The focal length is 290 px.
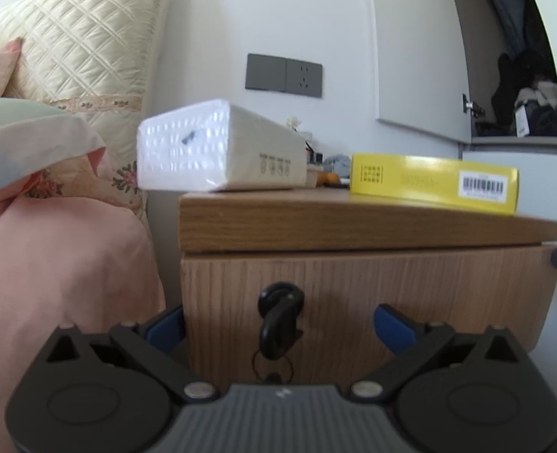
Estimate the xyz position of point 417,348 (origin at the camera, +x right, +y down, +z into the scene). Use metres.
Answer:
(0.042, 0.037, 0.073)

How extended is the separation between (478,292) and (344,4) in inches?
29.27

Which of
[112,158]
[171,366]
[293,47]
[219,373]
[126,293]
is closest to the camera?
[171,366]

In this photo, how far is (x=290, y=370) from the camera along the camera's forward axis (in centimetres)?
14.1

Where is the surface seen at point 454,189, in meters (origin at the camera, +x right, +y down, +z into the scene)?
(0.151, -0.033, 0.210)

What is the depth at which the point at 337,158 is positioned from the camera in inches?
21.72

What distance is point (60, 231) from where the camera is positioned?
18.3cm

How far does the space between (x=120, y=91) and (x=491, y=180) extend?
1.662 ft

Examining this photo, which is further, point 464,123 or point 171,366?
point 464,123

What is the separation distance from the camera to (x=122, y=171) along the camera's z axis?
0.403 metres

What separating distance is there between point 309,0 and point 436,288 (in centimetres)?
71.6

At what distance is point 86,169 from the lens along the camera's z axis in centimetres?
37.0

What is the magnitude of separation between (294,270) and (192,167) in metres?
0.095

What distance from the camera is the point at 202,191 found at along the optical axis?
172 mm

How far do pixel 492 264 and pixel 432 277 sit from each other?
67 mm

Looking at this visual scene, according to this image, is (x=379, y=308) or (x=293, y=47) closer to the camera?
(x=379, y=308)

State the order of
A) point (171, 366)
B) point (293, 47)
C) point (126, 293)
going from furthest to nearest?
point (293, 47), point (126, 293), point (171, 366)

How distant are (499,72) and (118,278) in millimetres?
1218

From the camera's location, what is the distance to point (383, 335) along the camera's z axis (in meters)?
0.123

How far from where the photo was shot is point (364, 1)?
22.39 inches

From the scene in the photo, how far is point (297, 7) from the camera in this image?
21.20 inches

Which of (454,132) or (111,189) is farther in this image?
(454,132)

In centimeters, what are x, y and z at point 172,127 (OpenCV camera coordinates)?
(-7.3, -6.9, 17.9)
